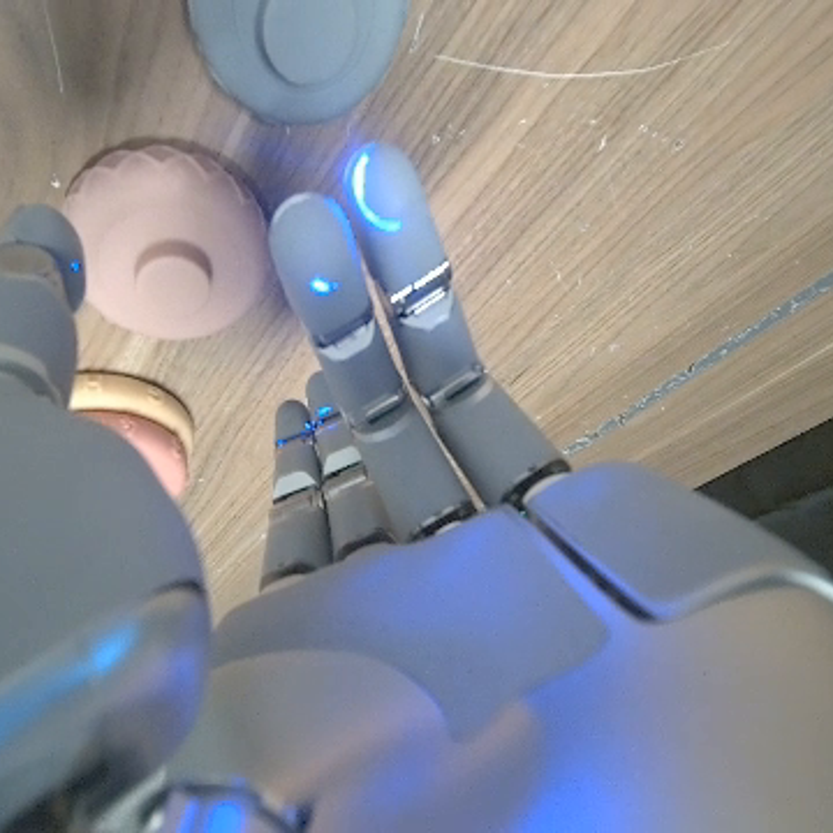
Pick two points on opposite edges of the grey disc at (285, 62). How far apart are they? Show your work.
True size ≈ 5.3 cm
Endpoints: (207, 62), (392, 62)
Size in the image = 392 − 207 = 185 px
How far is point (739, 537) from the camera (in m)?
0.064
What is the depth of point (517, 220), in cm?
23.1
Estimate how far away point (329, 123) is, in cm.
17.9
